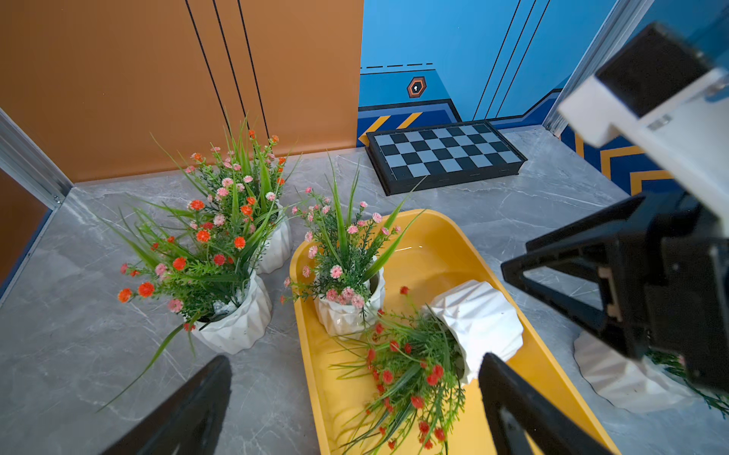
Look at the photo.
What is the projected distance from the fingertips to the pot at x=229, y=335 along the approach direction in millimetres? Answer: 137
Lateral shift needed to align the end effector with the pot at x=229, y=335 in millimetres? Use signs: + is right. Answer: -141
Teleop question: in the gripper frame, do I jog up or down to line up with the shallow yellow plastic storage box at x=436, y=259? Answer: down
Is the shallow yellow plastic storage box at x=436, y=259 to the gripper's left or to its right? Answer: right
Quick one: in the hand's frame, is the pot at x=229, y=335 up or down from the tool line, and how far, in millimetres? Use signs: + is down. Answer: 143
